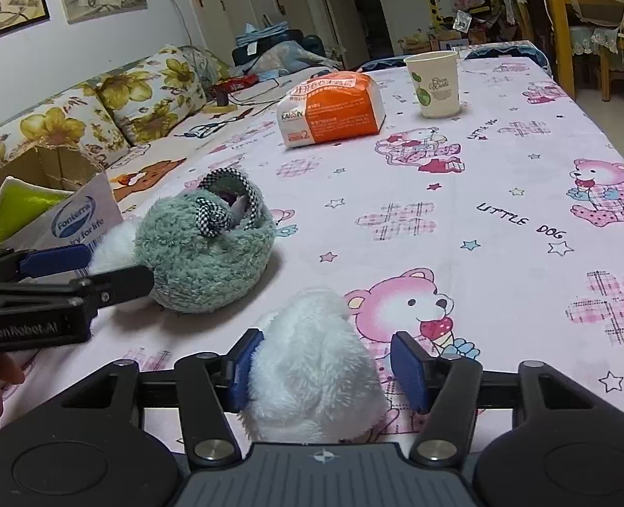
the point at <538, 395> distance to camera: 2.7in.
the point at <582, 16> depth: 46.3in.
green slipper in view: Yes.
